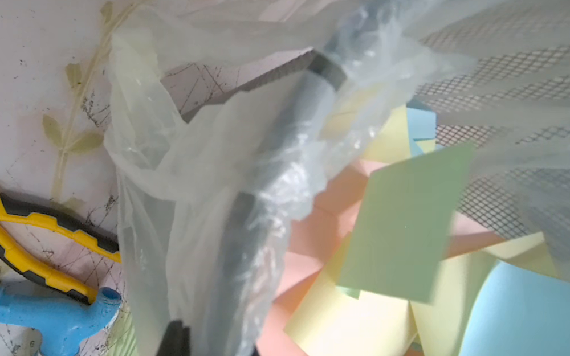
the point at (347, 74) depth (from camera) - 0.09 m
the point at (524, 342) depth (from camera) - 0.23 m
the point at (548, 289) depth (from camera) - 0.23 m
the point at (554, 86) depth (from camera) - 0.20 m
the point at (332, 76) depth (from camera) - 0.09 m
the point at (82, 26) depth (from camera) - 0.27 m
